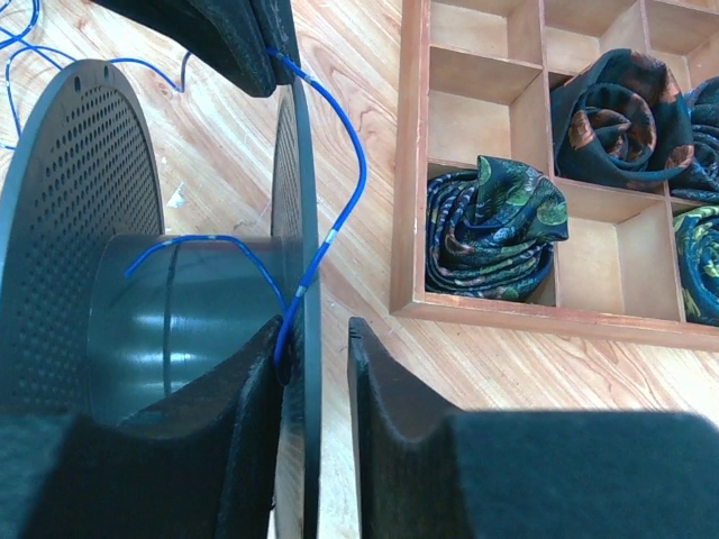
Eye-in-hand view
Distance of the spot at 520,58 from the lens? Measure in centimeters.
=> 36.3 cm
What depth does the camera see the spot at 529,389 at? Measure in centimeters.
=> 32.2 cm
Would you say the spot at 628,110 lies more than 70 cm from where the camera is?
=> no
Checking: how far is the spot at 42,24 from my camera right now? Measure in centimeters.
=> 31.3 cm
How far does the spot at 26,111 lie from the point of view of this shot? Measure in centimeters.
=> 29.6 cm
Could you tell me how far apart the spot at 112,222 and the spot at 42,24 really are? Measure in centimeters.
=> 24.6 cm
